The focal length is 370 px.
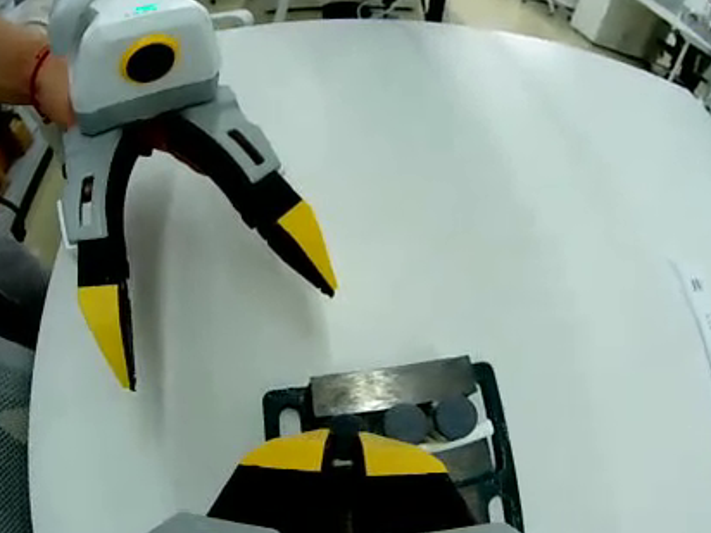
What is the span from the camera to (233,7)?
2128mm

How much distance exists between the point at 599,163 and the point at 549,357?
0.254m

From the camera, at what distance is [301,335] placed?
0.222 metres

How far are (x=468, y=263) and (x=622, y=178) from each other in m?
0.253

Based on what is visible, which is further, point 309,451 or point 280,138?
point 280,138

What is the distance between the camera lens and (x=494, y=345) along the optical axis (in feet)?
0.742

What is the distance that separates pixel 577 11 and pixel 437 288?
391.6cm

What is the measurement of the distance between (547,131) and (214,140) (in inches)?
13.88

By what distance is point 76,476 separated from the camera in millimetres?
156

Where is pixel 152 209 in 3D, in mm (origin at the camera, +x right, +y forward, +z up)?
(-165, 264, 46)

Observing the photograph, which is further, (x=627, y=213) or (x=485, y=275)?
(x=627, y=213)

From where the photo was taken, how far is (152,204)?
0.267 m

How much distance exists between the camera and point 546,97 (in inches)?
15.46

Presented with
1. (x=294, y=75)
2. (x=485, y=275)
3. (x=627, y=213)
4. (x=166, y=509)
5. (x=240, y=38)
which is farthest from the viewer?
(x=240, y=38)

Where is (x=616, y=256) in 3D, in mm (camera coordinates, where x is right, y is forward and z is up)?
(238, 272, 8)

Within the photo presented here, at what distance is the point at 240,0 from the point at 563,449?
317.5cm

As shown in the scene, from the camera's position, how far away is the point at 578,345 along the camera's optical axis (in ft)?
0.748

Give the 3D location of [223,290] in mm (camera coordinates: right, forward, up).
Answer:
(-88, 234, -17)

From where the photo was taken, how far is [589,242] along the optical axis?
277mm

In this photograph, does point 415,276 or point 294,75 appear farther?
point 294,75

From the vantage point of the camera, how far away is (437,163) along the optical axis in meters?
0.307

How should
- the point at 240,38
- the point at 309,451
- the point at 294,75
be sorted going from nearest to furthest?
the point at 309,451, the point at 294,75, the point at 240,38

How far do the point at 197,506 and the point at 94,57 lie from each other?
0.231 metres
